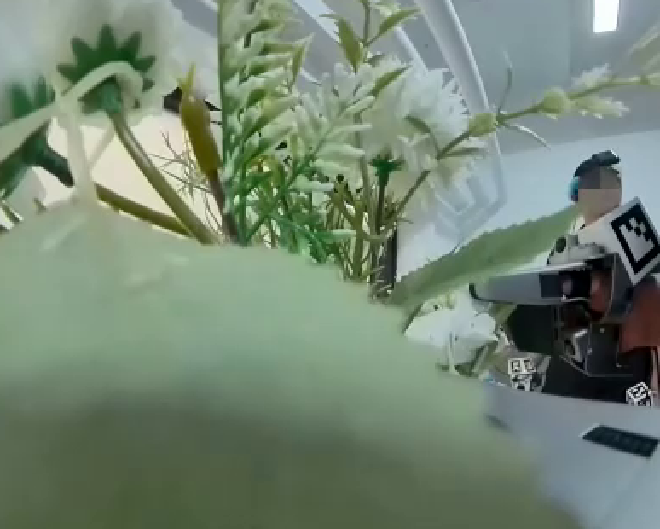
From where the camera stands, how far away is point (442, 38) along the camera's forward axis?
65.9 centimetres

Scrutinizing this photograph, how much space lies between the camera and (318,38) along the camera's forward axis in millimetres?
647

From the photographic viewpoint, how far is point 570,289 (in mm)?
164

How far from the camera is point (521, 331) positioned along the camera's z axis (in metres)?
0.206

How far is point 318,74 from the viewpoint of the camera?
2.460 ft

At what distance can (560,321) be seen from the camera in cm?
18.7

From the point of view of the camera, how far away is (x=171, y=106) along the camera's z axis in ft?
2.102
